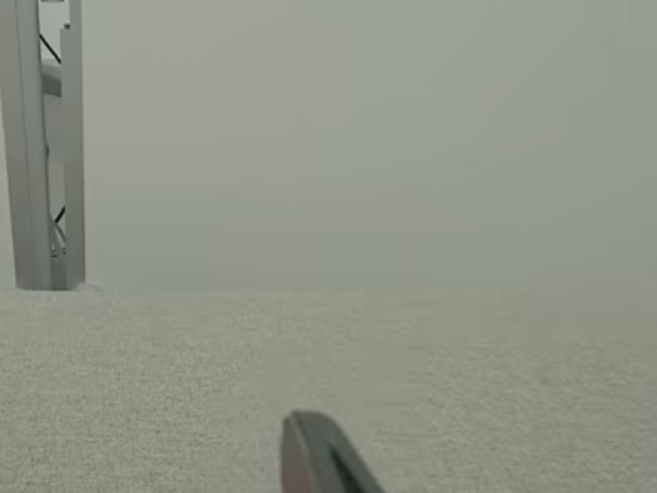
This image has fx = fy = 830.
farther object (the spot at pixel <575, 410> | the spot at pixel <305, 283>) - The spot at pixel <305, 283>
the spot at pixel <490, 204> distance from lens - 81.7 cm
depth reading for the spot at pixel <555, 139> - 80.6 cm
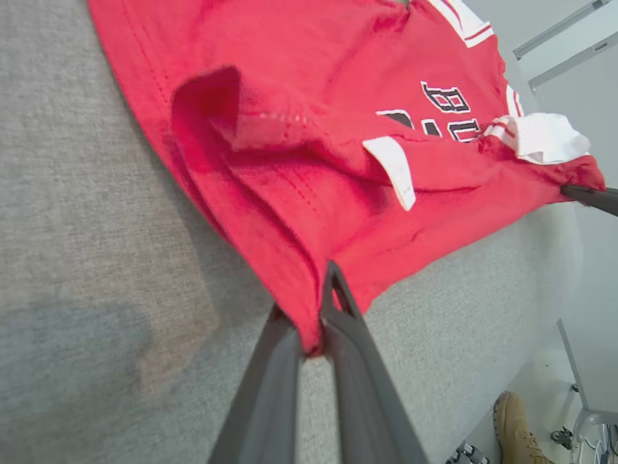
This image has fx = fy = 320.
the spot at pixel <47, 104> distance from lens - 11.4 cm
depth reading for the spot at pixel <127, 428> - 10.5 cm
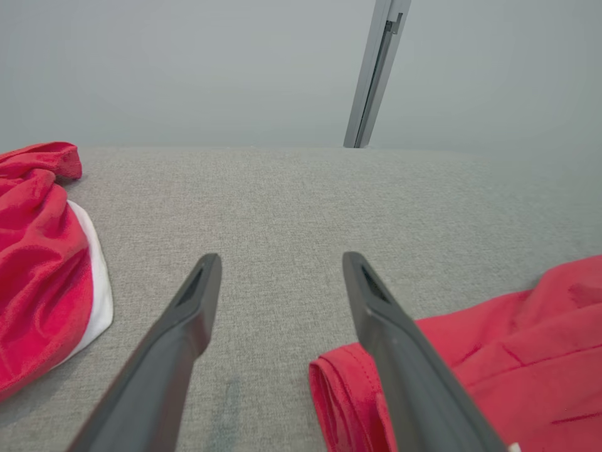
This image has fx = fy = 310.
the spot at pixel <88, 253> distance from lens - 19.0 cm
depth reading for the spot at pixel <506, 55> - 67.4 cm
